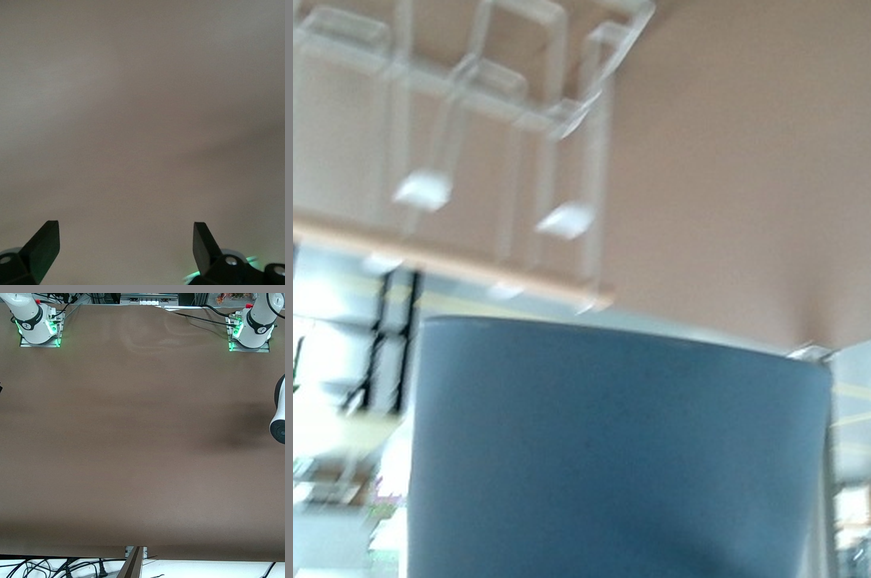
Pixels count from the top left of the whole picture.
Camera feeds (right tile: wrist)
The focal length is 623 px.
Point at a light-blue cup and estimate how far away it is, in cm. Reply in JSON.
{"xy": [608, 523], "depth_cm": 8.4}
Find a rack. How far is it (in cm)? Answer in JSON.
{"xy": [446, 88], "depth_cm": 43.6}
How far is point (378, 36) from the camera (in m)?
0.392
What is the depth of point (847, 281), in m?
0.729
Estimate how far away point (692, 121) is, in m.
0.466
